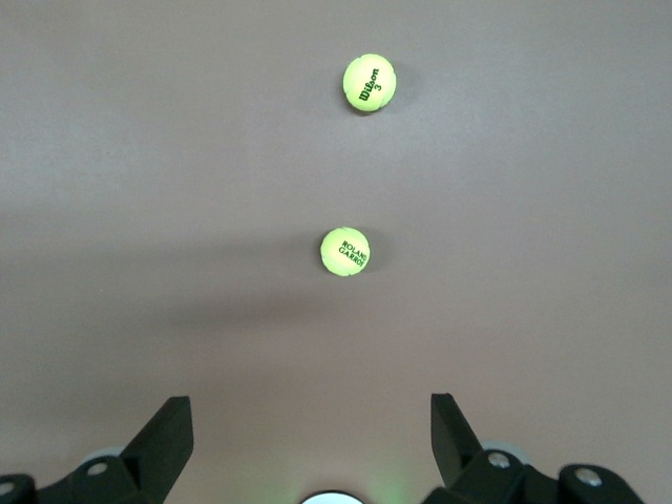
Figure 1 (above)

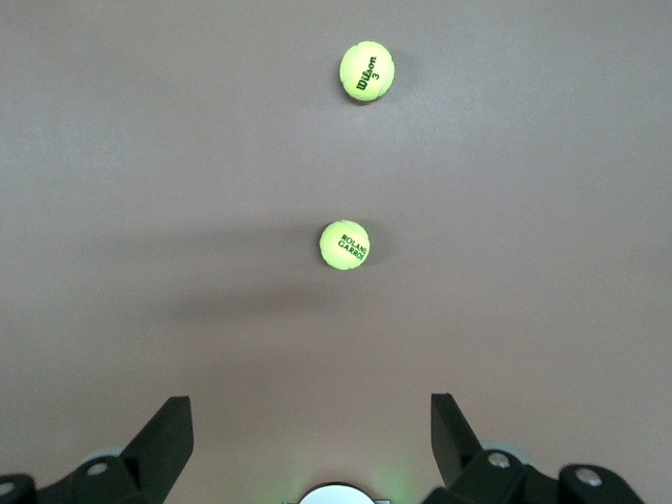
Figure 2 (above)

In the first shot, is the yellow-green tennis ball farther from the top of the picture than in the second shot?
yes
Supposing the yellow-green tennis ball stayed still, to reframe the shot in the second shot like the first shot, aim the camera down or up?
up
